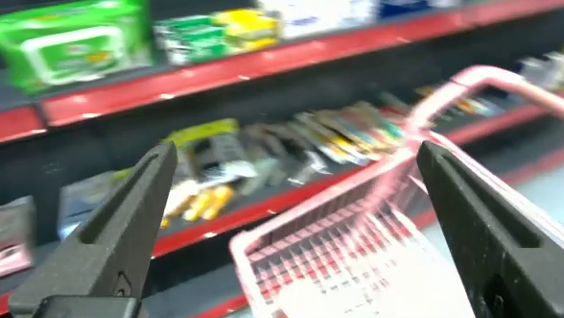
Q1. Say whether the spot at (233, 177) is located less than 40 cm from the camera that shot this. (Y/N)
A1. N.

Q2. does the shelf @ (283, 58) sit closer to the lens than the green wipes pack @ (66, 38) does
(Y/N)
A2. N.

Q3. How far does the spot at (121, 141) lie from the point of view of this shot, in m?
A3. About 0.932 m.

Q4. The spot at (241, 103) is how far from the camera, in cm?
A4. About 100.7 cm.

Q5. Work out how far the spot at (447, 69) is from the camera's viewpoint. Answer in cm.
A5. About 128.5 cm.

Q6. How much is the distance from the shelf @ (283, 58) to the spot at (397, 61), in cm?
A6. About 71.8 cm.

